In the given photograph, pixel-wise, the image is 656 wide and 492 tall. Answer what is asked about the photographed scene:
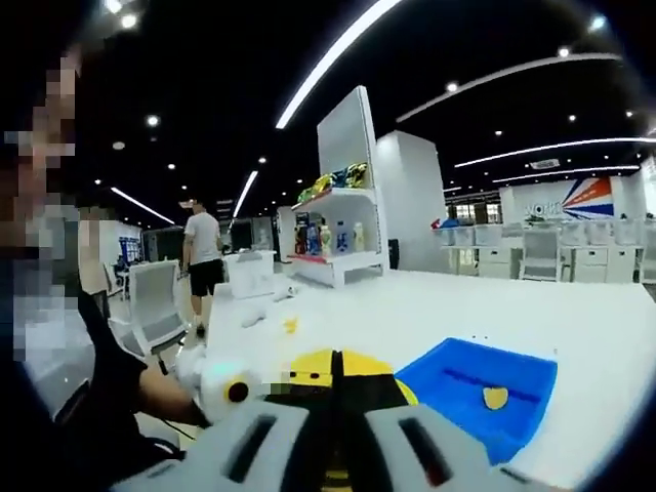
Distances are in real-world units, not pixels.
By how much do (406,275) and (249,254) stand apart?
2.983ft

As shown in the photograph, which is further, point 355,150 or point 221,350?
point 355,150

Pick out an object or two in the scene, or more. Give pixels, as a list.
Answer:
- lid [343,371]

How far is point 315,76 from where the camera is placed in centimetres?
155.7

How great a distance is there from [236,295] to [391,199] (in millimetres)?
2637

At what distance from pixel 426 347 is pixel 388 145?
3.200 m

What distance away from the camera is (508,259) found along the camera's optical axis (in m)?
1.745

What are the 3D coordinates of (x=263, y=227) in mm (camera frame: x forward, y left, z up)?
(6325, 2319, 589)

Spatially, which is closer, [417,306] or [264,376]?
[264,376]

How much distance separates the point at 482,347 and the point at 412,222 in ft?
9.218

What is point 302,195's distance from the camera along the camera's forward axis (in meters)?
1.632

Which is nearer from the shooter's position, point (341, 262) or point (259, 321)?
point (259, 321)

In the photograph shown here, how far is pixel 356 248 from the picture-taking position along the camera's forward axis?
4.399ft

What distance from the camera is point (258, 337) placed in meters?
0.592

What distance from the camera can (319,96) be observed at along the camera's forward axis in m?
2.390

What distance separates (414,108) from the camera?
2.544 m

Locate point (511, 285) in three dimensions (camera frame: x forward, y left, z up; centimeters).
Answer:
(70.7, -74.9, -17.1)

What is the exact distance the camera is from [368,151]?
1277mm
